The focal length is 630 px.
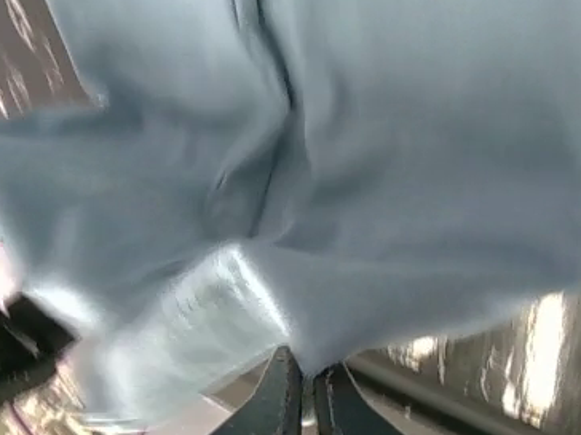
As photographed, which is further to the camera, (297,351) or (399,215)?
(399,215)

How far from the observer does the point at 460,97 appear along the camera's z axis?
0.181 m

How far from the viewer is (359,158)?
0.699 ft

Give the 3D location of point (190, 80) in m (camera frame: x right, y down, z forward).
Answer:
(-0.041, -0.056, 0.265)

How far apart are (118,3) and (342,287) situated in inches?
7.11

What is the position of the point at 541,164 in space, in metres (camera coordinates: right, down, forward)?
(0.070, -0.015, 0.173)

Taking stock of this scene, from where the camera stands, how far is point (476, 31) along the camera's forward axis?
16.9cm

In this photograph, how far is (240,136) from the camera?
0.254 meters

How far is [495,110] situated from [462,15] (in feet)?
0.089

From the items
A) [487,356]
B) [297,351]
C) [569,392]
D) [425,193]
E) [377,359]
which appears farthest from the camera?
[377,359]

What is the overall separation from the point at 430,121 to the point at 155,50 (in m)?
0.134

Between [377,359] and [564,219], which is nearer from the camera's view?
[564,219]

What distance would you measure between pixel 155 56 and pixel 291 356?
0.181 m

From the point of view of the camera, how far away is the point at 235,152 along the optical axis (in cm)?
25.8

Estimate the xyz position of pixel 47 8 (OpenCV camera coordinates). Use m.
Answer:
(-0.122, -0.105, 0.330)

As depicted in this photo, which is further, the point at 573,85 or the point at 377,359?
the point at 377,359

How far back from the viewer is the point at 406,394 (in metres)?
0.309

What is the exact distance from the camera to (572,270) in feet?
0.583

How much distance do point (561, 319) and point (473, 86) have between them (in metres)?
0.091

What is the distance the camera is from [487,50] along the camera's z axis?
0.555ft

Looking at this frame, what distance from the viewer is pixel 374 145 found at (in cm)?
20.8

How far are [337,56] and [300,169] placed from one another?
0.048 m

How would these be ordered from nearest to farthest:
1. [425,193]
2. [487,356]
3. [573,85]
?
1. [573,85]
2. [425,193]
3. [487,356]
